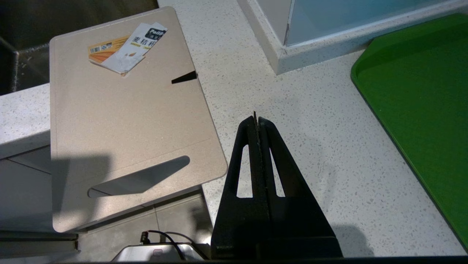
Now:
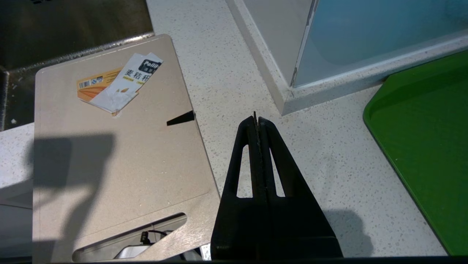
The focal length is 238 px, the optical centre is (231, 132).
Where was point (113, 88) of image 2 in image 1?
[122, 53]
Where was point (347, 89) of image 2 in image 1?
[336, 51]
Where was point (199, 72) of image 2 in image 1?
[201, 39]
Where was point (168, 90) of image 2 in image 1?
[172, 53]
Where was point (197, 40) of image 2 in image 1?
[199, 11]
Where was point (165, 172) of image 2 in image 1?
[170, 122]
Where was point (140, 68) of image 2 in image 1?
[146, 35]
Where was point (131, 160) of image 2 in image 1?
[139, 113]
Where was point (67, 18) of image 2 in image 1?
out of view
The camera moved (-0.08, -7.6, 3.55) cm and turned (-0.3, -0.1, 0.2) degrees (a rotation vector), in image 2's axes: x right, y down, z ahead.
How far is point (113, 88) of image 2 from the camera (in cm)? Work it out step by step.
Same point in image 1: (122, 53)
Lens distortion: small
Corrected for the turn = (122, 53) rotated by (0.3, 0.1, -0.2) degrees = (122, 52)
Disparity in y = 52 - 88 = -36 px
Pixels from centre = 52 - 132 = -80 px
Depth = (focal length × move down - pixels from centre × move ahead) / disparity = (238 × (-7.6) - (-80) × 3.55) / (-36) = (-1808.8 - (-284)) / (-36) = -1524.8 / (-36) = 42.4 cm
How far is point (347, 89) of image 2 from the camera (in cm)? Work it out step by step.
Same point in image 1: (336, 51)
Lens distortion: small
Corrected for the turn = (336, 51) rotated by (0.3, 0.1, -0.2) degrees = (336, 49)
Disparity in y = 49 - 89 = -40 px
Pixels from centre = 49 - 132 = -83 px
Depth = (focal length × move down - pixels from centre × move ahead) / disparity = (238 × (-7.6) - (-83) × 3.55) / (-40) = (-1808.8 - (-294.65)) / (-40) = -1514.15 / (-40) = 37.9 cm
